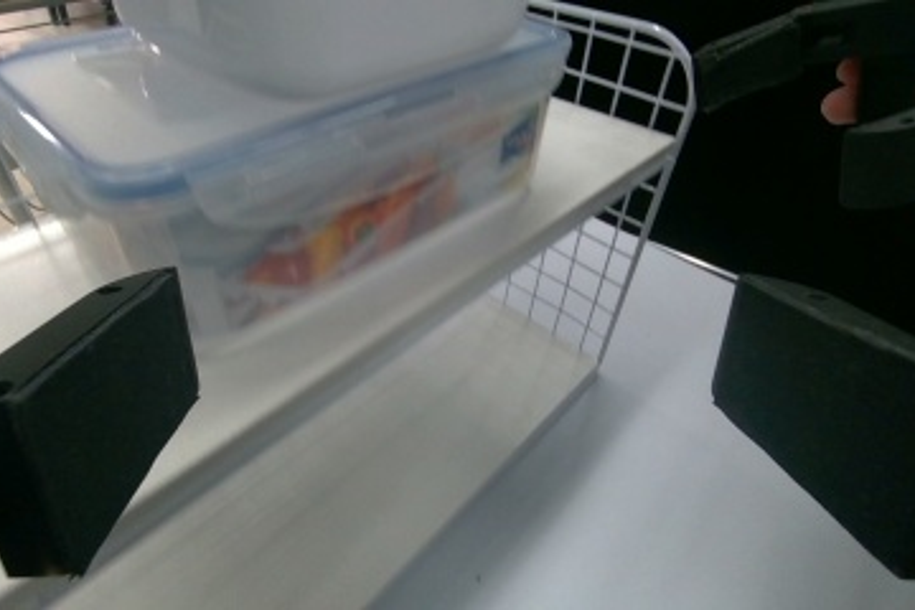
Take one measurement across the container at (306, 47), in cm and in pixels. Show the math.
Physical size: about 11.5 cm
Edges: (161, 48), (494, 48)
Size in the image = 494 - 161 = 333 px
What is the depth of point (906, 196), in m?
0.143
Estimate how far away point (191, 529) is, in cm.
32.4
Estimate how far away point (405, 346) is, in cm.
19.7
